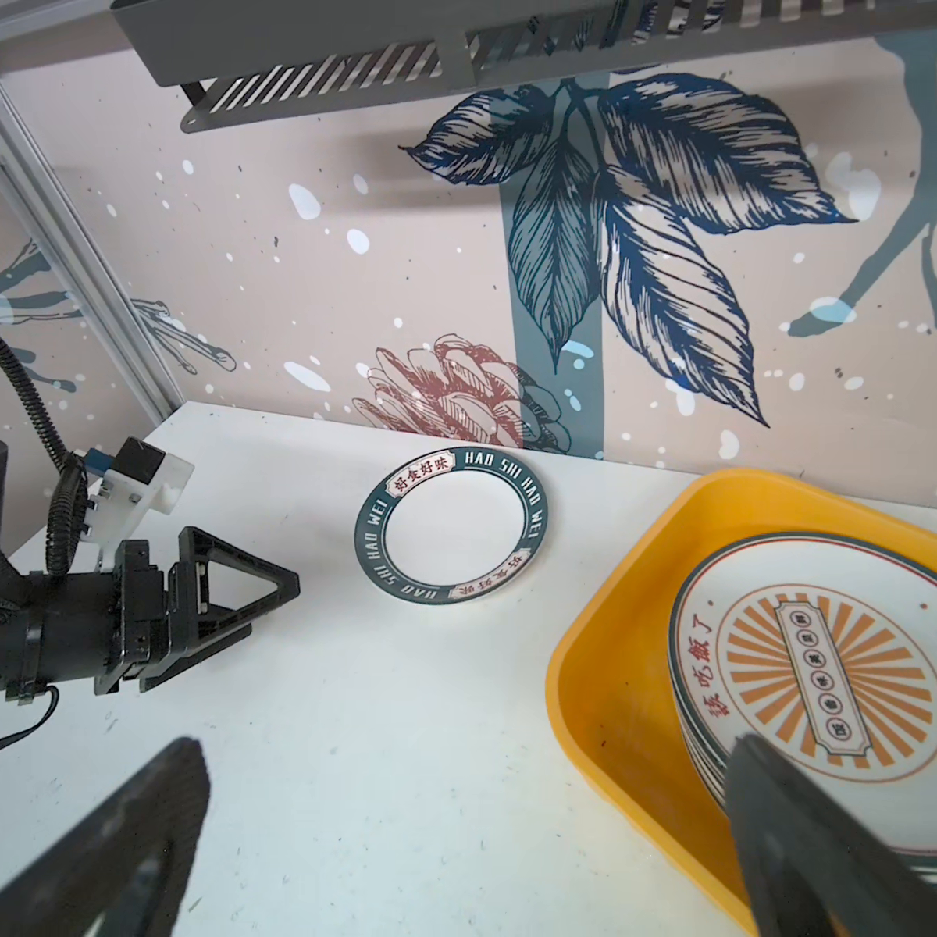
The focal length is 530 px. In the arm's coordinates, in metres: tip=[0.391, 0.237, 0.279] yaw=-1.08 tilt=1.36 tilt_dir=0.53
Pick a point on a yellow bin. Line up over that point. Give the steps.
Yellow bin: pixel (612, 712)
Spot straight below the gripper: below the picture
Error right in the picture: about 0.057 m
Error up in the picture: about 0.132 m
Picture right, in the arm's axes = (cos(yaw), sin(yaw)) = (cos(-1.08), sin(-1.08)) = (0.471, -0.882)
Picture up, in the arm's axes = (-sin(yaw), cos(yaw)) = (0.882, 0.471)
Move = error right * picture right + error up * picture up = 0.057 * (0.471, -0.882) + 0.132 * (0.882, 0.471) = (0.143, 0.012) m
Goal = tip + move = (0.391, 0.237) + (0.143, 0.012) = (0.534, 0.249) m
Distance to move = sqrt(0.143^2 + 0.012^2) = 0.144 m
Lined up before moving (within 0.02 m)? 0.144 >= 0.02, so no
